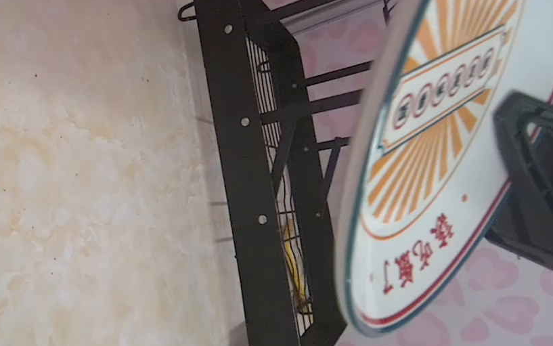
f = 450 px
> Find out if the surface at x=495, y=99 is farther than 20 centimeters from the camera
Yep
> What's the distance to the surface at x=248, y=99 from the camera position, in centimeters? Tell me briefly.
Its depth is about 48.1 centimeters.
> the depth at the surface at x=525, y=205, in centimeters? Tell me briefly.
Its depth is about 28.7 centimeters.
> Compare the surface at x=49, y=275 with the surface at x=81, y=95: which one is closer to the camera? Tell me briefly.
The surface at x=49, y=275 is the nearer one.
> What distance separates the surface at x=495, y=99 from the surface at x=451, y=320, in centimeters? Tell me briefly.
Somewhere around 63.1 centimeters.
